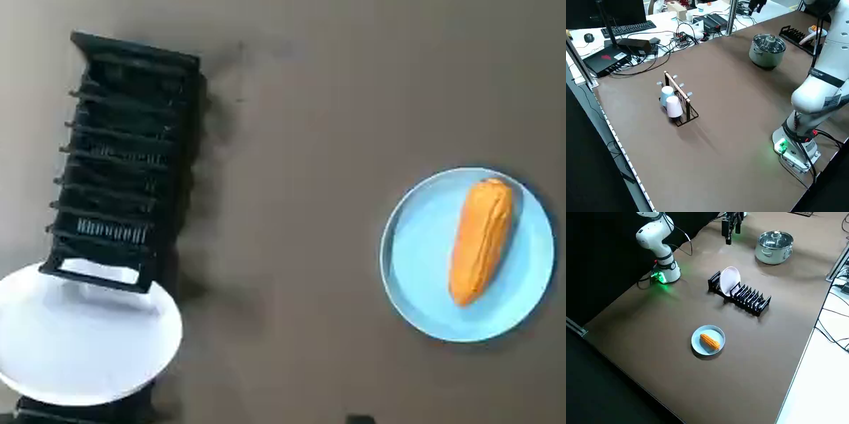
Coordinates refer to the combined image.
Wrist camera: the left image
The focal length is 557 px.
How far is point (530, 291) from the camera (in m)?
0.591
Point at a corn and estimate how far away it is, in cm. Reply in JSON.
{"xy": [481, 238], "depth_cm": 55.4}
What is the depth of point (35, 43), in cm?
57.3
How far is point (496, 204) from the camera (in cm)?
54.7
